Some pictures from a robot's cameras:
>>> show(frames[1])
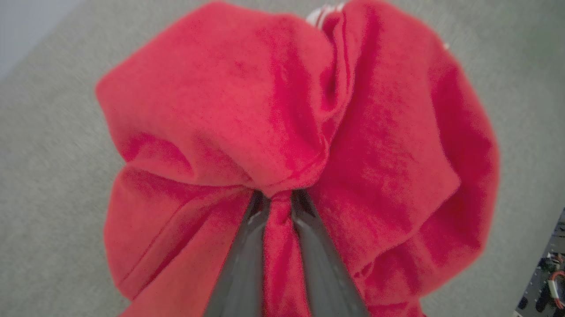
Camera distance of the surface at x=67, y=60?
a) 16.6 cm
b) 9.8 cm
a
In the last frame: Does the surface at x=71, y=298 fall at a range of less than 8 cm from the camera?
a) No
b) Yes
a
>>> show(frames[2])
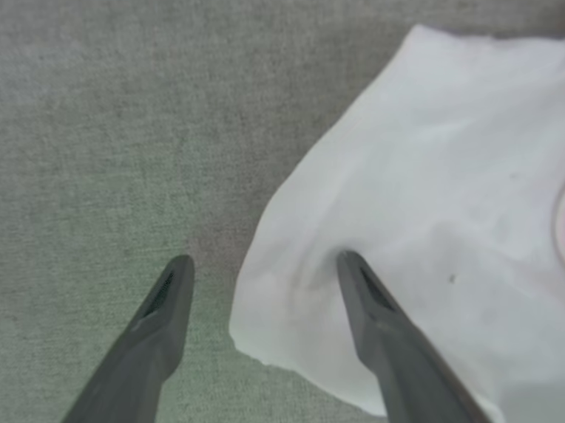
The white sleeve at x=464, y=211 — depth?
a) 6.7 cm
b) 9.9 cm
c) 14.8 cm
b
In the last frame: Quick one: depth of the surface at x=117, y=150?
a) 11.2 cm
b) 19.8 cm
a
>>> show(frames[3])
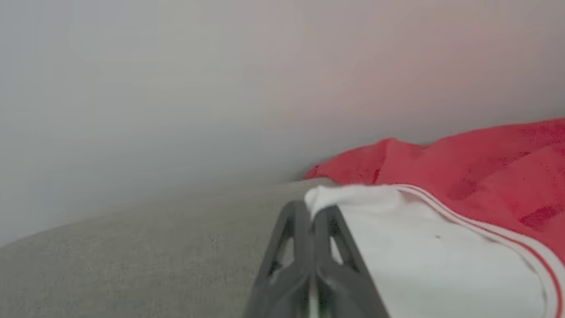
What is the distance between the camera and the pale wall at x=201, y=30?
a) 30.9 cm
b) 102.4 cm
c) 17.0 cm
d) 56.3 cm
a
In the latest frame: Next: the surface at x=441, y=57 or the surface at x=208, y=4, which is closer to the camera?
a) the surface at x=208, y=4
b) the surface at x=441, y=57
a
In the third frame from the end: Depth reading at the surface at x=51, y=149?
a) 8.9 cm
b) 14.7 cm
b
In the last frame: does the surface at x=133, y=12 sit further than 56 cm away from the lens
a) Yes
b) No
b
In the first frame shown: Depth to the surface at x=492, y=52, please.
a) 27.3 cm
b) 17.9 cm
b
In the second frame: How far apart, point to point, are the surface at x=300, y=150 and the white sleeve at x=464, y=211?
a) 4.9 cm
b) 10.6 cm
a
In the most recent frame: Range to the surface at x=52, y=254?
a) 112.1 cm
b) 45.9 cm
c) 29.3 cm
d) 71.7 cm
c
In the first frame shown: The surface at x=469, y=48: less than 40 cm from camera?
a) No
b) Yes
b
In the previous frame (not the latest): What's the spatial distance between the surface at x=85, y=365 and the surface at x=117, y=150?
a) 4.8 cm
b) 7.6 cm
b
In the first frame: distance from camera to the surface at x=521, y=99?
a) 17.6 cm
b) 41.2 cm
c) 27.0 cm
a
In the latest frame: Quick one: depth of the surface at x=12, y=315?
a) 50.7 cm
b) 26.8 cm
b
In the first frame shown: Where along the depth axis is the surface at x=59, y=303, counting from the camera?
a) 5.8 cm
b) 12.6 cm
b
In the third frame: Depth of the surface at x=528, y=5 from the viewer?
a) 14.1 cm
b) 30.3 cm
b
